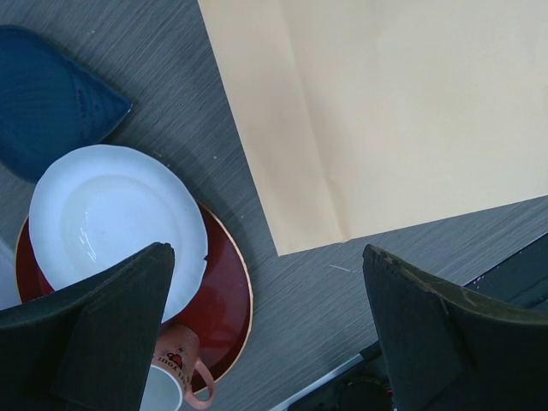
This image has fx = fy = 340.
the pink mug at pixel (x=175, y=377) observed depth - 33.7 cm
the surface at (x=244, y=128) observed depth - 25.0 cm
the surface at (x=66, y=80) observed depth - 35.5 cm
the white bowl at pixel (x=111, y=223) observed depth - 38.8 cm
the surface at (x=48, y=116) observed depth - 36.6 cm
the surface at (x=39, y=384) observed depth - 6.5 cm
